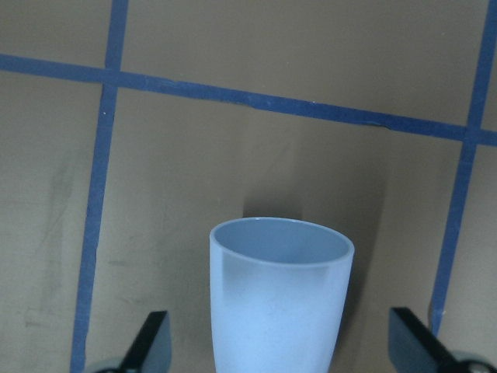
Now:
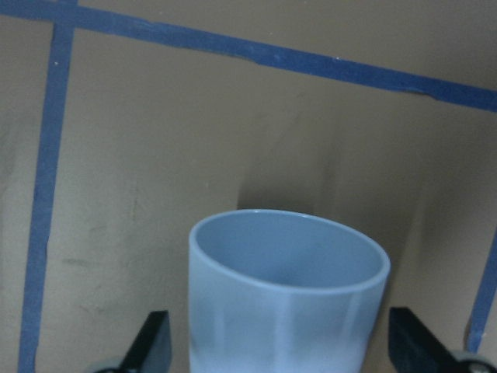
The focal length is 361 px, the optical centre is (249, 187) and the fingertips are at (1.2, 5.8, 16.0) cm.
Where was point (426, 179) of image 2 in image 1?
[387, 190]
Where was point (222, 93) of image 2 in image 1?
[229, 131]
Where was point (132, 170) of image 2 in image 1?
[162, 191]
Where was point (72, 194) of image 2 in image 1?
[116, 211]
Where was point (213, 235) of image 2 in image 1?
[227, 236]
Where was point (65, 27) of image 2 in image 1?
[111, 87]
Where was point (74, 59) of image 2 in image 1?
[117, 110]
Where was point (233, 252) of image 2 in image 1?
[243, 248]
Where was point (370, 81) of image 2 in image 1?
[339, 118]
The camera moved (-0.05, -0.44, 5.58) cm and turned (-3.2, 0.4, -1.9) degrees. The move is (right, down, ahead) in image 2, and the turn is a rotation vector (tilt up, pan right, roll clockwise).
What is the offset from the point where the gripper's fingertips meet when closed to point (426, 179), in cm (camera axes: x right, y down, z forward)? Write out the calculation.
In image 1: (387, 190)
Lens distortion: small
Without the rotation = (387, 190) rotated by (3.2, -0.4, 1.9) degrees = (384, 174)
Parallax in x = 384 − 426 = -42 px
Pixels from centre = 384 − 249 = 135 px
Depth = (focal length × move right − pixels from centre × move ahead) ÷ parallax = (361 × (-0.05) − 135 × 5.58) ÷ (-42) = (-18.05 − 753.3) ÷ (-42) = -771.35 ÷ (-42) = 18.4 cm
Right of the camera = (x − centre x) × depth ÷ focal length = (426 − 249) × 18.4 ÷ 361 = 9.0 cm
Down from the camera = (y − centre y) × depth ÷ focal length = (179 − 187) × 18.4 ÷ 361 = -0.4 cm
From the fingertips = (right, down, depth) − fingertips = (9.0, -0.4, 18.4) − (1.2, 5.8, 16.0) = (7.8, -6.2, 2.4) cm
Would the fingertips close on that exact spot? no
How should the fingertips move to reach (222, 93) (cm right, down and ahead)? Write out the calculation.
In image 1: (229, 131)
Lens distortion: small
Without the rotation = (229, 131) rotated by (3.2, -0.4, 1.9) degrees = (228, 109)
Parallax in y = 109 − 93 = 16 px
Pixels from centre = 109 − 187 = -78 px
Depth = (focal length × move down − pixels from centre × move ahead) ÷ parallax = (361 × (-0.44) − (-78) × 5.58) ÷ 16 = (-158.84 − (-435.24)) ÷ 16 = 276.4 ÷ 16 = 17.3 cm
Right of the camera = (x − centre x) × depth ÷ focal length = (222 − 249) × 17.3 ÷ 361 = -1.3 cm
Down from the camera = (y − centre y) × depth ÷ focal length = (93 − 187) × 17.3 ÷ 361 = -4.5 cm
From the fingertips = (right, down, depth) − fingertips = (-1.3, -4.5, 17.3) − (1.2, 5.8, 16.0) = (-2.5, -10.3, 1.3) cm
Would the fingertips close on that exact spot? no
